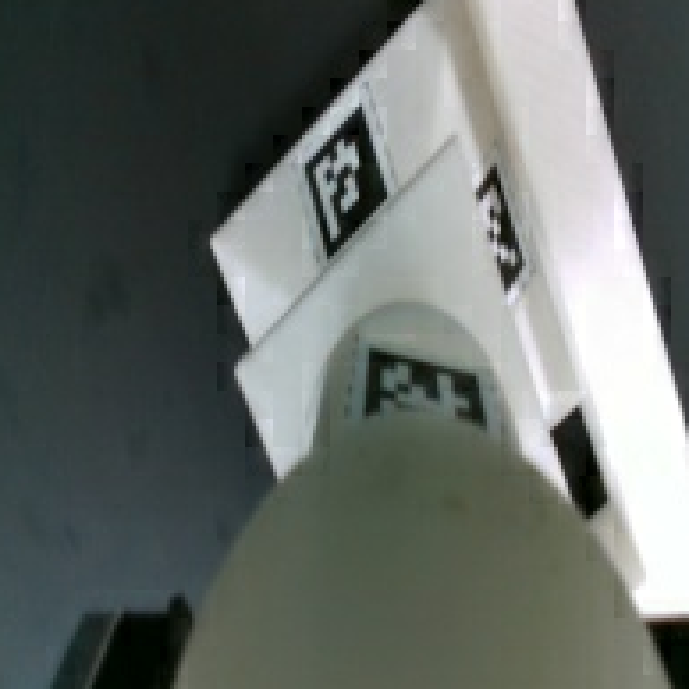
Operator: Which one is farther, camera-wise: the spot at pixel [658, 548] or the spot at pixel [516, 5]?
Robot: spot at pixel [658, 548]
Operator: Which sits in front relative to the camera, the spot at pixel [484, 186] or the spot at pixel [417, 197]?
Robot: spot at pixel [417, 197]
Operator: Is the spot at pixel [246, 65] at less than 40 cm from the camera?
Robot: Yes
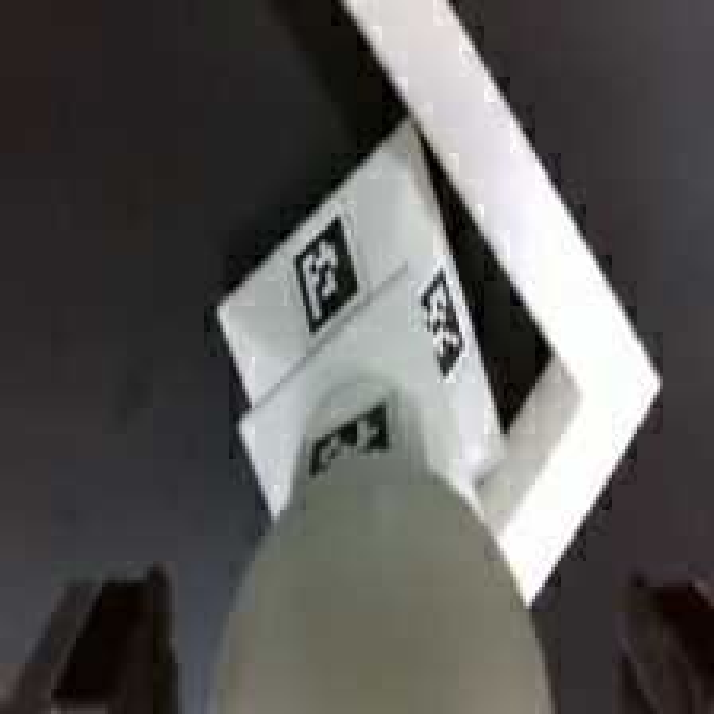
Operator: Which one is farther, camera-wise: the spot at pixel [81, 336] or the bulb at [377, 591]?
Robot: spot at pixel [81, 336]
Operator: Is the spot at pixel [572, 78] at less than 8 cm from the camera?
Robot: No
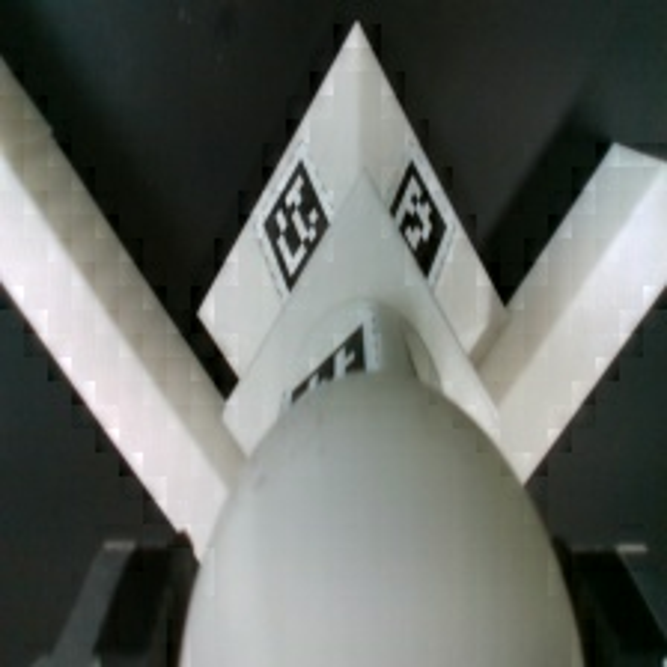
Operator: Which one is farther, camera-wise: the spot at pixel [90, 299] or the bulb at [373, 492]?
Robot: spot at pixel [90, 299]
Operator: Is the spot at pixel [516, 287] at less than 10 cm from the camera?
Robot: No
